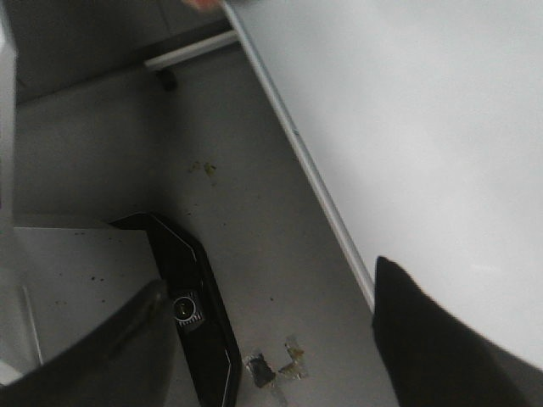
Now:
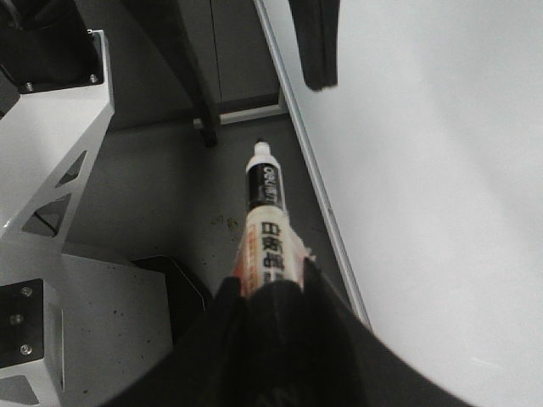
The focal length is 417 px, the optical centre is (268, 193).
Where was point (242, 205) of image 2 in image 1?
[217, 147]
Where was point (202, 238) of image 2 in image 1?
[181, 188]
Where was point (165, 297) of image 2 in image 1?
[149, 254]
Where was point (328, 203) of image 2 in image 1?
[293, 124]
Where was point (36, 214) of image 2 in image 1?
out of view
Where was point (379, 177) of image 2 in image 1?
[344, 82]
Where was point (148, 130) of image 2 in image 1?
[101, 82]
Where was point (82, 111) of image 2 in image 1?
out of view
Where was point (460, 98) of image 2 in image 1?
out of view
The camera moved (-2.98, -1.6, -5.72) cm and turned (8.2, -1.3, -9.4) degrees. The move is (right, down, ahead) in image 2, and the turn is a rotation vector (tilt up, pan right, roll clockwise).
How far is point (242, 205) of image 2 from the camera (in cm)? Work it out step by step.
Match in image 1: (217, 147)
Lens distortion: small
With the camera's turn undone = (217, 147) rotated by (-8.2, 1.3, 9.4) degrees = (230, 200)
Disparity in x = 230 − 242 = -12 px
Pixels from centre = 230 − 268 = -38 px
Depth = (focal length × move right − pixels from centre × move ahead) ÷ disparity = (417 × (-2.98) − (-38) × (-5.72)) ÷ (-12) = (-1242.66 − 217.36) ÷ (-12) = -1460.02 ÷ (-12) = 121.7 cm
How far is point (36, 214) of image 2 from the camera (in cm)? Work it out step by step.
Match in image 1: out of view, so can't triangulate
Estimated depth ≈ 53.1 cm
